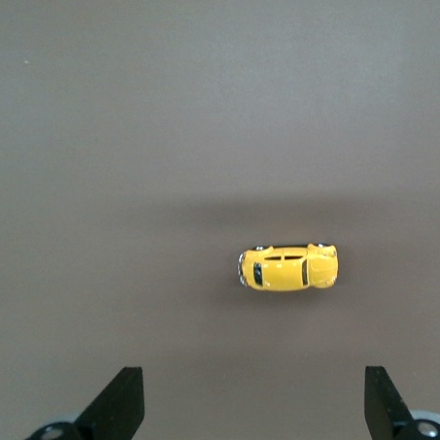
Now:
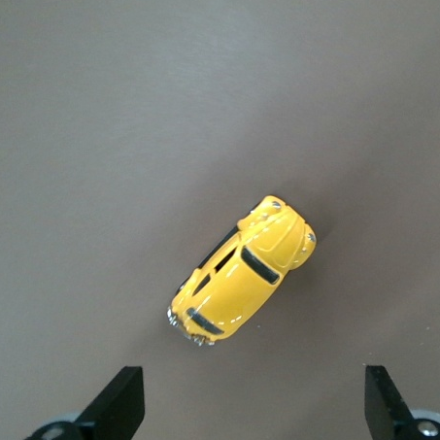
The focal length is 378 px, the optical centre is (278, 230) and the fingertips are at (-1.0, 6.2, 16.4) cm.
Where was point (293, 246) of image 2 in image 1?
[324, 277]
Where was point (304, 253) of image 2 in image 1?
[326, 284]
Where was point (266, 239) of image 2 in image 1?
[317, 264]
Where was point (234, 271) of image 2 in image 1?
[293, 266]
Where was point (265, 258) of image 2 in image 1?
[309, 272]
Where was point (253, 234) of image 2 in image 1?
[313, 256]
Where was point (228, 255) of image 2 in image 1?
[294, 256]
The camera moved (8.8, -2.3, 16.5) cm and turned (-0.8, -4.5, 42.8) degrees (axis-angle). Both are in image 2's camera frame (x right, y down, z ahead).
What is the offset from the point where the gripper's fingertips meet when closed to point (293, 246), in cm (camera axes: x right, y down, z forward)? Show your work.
Match in image 1: (324, 277)
Lens distortion: small
Without the rotation = (324, 277) rotated by (0.8, 4.5, -42.8) degrees = (370, 218)
Shift in x = 370 − 293 = 77 px
Pixels from centre = 370 − 278 = 92 px
Depth = (focal length × move right − pixels from centre × move ahead) / shift = (378 × 8.8 − 92 × 16.5) / 77 = (3326.4 − 1518) / 77 = 1808.4 / 77 = 23.5 cm
Right of the camera = (x − centre x) × depth / focal length = (293 − 278) × 23.5 / 378 = 0.9 cm
Down from the camera = (y − centre y) × depth / focal length = (246 − 230) × 23.5 / 378 = 1.0 cm
Offset = (right, down, depth) − fingertips = (0.9, 1.0, 23.5) − (-1.0, 6.2, 16.4) = (1.9, -5.2, 7.1) cm
Between the fingers? no
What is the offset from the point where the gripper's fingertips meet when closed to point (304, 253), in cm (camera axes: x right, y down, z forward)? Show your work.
Match in image 1: (326, 284)
Lens distortion: small
Without the rotation = (326, 284) rotated by (0.8, 4.5, -42.8) degrees = (376, 222)
Shift in x = 376 − 304 = 72 px
Pixels from centre = 376 − 278 = 98 px
Depth = (focal length × move right − pixels from centre × move ahead) / shift = (378 × 8.8 − 98 × 16.5) / 72 = (3326.4 − 1617) / 72 = 1709.4 / 72 = 23.7 cm
Right of the camera = (x − centre x) × depth / focal length = (304 − 278) × 23.7 / 378 = 1.6 cm
Down from the camera = (y − centre y) × depth / focal length = (253 − 230) × 23.7 / 378 = 1.4 cm
Offset = (right, down, depth) − fingertips = (1.6, 1.4, 23.7) − (-1.0, 6.2, 16.4) = (2.6, -4.8, 7.3) cm
Between the fingers? no
